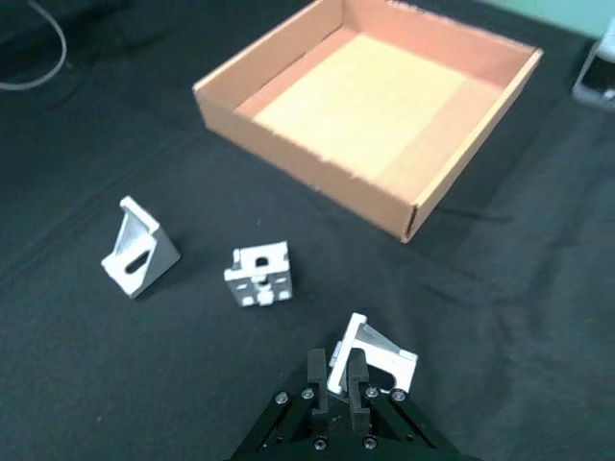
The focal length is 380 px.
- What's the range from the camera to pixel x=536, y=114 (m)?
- 0.324 metres
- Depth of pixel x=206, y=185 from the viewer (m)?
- 0.292 metres
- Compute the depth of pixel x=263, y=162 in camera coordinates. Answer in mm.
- 303 millimetres
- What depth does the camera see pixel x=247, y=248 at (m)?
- 0.261 metres
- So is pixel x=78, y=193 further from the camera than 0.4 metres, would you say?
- no
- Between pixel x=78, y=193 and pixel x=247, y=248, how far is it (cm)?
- 14.7 centimetres
